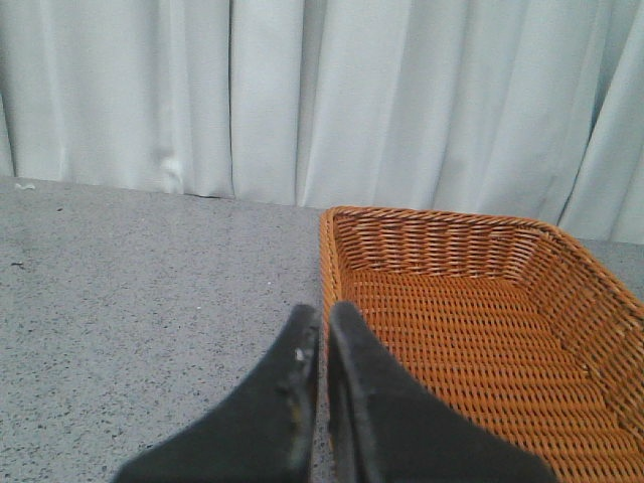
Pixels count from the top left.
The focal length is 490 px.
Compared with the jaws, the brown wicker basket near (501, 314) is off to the right.
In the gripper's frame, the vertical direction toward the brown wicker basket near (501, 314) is down.
